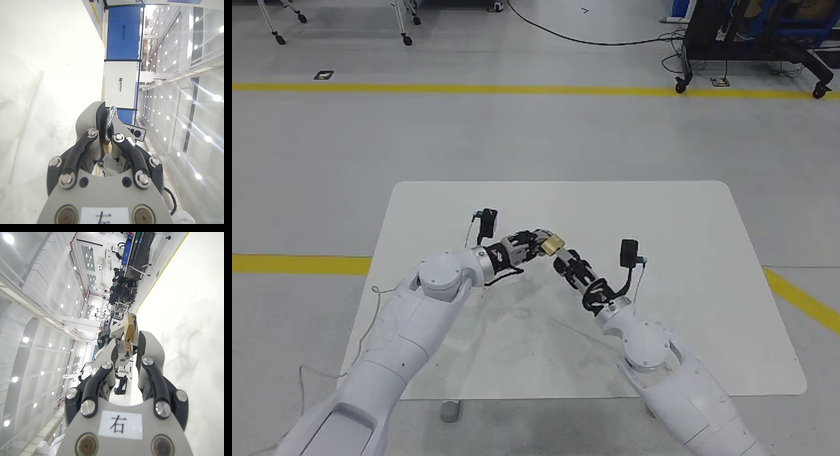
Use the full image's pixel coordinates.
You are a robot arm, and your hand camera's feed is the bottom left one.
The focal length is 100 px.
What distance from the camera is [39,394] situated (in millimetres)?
5616

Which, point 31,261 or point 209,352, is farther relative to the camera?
point 31,261

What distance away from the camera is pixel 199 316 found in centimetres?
19.2

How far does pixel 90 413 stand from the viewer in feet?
0.235

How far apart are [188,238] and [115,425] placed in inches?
18.38

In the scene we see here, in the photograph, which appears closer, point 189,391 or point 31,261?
point 189,391

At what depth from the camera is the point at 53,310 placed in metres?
5.127

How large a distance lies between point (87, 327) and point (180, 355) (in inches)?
226.34

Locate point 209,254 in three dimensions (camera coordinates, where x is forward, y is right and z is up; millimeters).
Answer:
(173, 211, 198)

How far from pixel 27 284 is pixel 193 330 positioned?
4905mm

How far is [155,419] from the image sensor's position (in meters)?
0.066

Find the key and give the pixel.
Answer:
(130, 351)

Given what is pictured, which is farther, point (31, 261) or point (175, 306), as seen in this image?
point (31, 261)

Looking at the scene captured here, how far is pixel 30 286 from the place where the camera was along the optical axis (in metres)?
3.464

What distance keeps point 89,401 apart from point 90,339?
7159 millimetres

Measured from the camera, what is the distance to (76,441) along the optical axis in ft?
0.202

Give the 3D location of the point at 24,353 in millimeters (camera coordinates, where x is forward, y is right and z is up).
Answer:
(4426, -3640, -414)

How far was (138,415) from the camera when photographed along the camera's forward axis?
0.068 metres

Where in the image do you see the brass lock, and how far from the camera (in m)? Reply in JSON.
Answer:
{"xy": [129, 328], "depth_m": 0.162}
